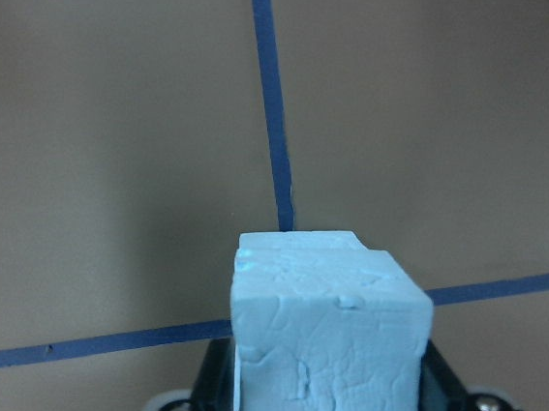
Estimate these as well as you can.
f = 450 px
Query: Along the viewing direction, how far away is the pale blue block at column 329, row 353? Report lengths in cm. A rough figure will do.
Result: I'd estimate 14 centimeters.
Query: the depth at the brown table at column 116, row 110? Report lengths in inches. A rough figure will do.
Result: Estimated at 9 inches.
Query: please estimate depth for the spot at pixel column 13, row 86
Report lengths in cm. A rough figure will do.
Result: Somewhere near 23 centimeters.
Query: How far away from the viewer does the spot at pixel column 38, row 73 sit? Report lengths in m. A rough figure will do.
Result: I'd say 0.23 meters.
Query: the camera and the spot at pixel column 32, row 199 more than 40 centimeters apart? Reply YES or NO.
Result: NO
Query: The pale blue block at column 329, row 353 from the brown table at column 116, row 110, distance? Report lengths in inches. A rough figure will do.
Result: My estimate is 7 inches.
